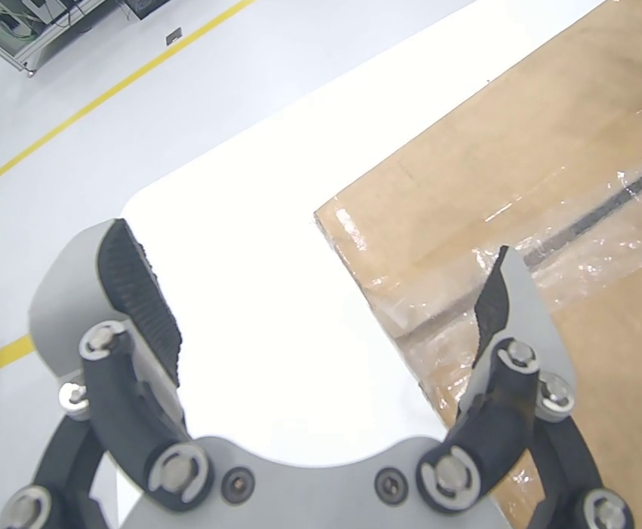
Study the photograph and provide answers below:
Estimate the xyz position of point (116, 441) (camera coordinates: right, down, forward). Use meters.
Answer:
(-0.039, 0.034, 0.070)

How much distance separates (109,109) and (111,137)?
0.26 m

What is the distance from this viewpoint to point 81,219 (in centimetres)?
167.6

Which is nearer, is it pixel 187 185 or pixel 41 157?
pixel 187 185

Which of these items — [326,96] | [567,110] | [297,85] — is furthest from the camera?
[297,85]

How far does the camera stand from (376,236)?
0.25 meters

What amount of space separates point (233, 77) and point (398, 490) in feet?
6.10

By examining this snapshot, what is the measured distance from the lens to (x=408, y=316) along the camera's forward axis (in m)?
0.22

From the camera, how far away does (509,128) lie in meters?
0.23

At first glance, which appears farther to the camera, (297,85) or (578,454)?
(297,85)

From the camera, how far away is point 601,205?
7.65 inches

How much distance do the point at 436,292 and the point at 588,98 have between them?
6.37 inches

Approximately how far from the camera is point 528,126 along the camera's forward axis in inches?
9.03

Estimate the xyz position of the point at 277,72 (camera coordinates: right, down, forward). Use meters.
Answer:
(-0.195, -0.853, 1.523)

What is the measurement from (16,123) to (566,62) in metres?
3.29

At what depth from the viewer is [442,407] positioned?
0.627 ft

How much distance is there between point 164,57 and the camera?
1.93 meters

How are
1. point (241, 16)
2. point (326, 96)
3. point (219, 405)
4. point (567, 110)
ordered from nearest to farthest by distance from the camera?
point (567, 110) → point (219, 405) → point (326, 96) → point (241, 16)

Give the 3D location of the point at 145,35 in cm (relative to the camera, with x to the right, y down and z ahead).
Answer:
(-112.4, -145.4, 211.2)

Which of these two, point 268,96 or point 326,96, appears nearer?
point 326,96

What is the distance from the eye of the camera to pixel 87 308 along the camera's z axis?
0.279 ft

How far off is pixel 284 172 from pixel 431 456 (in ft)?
1.59

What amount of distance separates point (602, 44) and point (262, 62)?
1.64 meters
